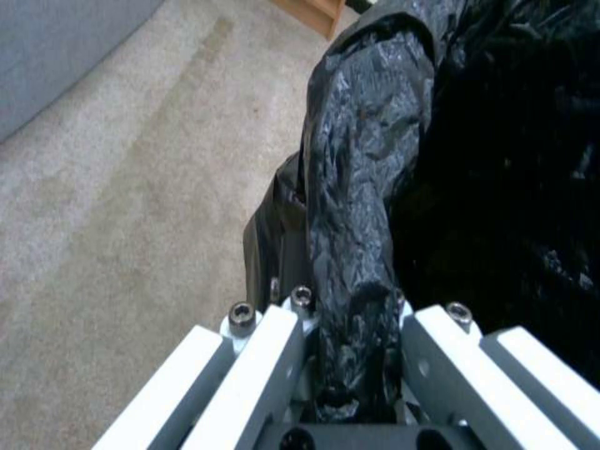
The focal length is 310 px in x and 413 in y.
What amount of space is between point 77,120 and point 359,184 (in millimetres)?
558

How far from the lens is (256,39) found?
2.737ft

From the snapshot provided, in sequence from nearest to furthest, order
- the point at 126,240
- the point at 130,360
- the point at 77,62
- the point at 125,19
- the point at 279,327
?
the point at 279,327 < the point at 130,360 < the point at 126,240 < the point at 77,62 < the point at 125,19

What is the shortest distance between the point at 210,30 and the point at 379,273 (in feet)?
2.671

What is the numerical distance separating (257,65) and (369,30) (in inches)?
28.23

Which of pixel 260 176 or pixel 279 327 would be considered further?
pixel 260 176

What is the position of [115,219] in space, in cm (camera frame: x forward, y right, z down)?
(44.0, -26.7, -0.5)

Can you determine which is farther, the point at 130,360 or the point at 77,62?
the point at 77,62

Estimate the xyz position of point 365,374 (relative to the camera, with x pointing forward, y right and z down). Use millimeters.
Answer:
(87, 19, 32)

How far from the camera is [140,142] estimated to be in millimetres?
522

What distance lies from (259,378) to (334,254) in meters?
0.037

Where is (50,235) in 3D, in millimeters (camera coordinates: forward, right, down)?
(397, -326, 11)

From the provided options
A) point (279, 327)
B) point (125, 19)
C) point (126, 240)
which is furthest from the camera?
point (125, 19)

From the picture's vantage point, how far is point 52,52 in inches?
17.85

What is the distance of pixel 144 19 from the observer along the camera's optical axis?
667mm

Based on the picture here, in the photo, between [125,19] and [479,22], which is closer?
[479,22]

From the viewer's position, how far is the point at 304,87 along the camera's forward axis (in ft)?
2.688

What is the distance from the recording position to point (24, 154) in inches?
17.01

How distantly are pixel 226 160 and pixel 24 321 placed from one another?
13.43 inches

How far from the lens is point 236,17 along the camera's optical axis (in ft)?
2.779

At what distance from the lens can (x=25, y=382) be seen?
0.321m

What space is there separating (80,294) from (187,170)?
22.1 cm

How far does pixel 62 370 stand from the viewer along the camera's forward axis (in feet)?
1.107
